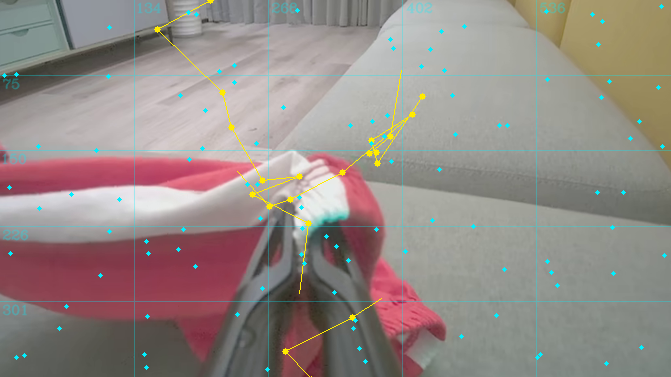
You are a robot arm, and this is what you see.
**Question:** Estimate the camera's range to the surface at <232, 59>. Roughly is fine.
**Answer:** It's 8 feet away.

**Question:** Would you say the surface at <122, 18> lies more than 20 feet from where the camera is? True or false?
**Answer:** False

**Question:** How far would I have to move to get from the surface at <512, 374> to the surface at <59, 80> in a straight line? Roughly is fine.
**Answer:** My estimate is 9 feet.

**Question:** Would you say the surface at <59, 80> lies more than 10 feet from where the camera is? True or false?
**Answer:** False

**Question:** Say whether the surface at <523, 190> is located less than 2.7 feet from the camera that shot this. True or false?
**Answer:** True

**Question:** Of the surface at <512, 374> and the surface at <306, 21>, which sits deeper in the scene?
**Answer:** The surface at <306, 21>, it's more distant.

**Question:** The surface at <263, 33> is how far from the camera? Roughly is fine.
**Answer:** It's 11 feet away.

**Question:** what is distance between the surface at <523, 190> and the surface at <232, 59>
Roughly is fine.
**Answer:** I'd say 8 feet.

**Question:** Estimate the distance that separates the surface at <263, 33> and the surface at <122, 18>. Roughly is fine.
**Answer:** Just about 4 feet.

